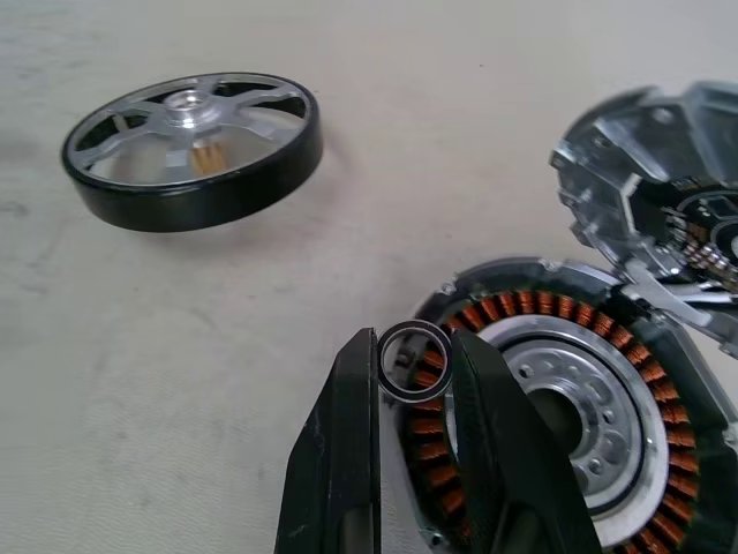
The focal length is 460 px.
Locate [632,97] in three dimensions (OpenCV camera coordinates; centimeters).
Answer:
(4.4, -2.9, 7.5)

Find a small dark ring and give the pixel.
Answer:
(412, 359)

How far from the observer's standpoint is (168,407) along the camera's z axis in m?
0.132

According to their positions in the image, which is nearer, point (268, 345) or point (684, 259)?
point (684, 259)

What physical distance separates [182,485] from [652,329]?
5.45 inches

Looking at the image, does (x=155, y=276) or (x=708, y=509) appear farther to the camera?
(x=155, y=276)

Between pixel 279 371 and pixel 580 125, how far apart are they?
0.104m

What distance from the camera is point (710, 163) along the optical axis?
7.3 centimetres

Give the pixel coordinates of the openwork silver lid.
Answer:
[664,219]

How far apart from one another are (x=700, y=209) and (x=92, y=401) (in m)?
0.161

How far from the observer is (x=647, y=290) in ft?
0.392

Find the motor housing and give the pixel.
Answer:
(578, 403)

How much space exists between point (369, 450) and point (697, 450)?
9.9 centimetres

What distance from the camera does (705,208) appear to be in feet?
0.289

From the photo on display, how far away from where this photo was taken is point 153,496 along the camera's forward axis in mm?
119

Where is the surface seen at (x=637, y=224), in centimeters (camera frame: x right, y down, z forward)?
(6.4, -1.1, 10.6)

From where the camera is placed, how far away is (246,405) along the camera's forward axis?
0.439 ft

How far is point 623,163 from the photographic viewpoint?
0.090 metres

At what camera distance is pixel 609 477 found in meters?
0.108

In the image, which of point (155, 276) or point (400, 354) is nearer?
point (400, 354)
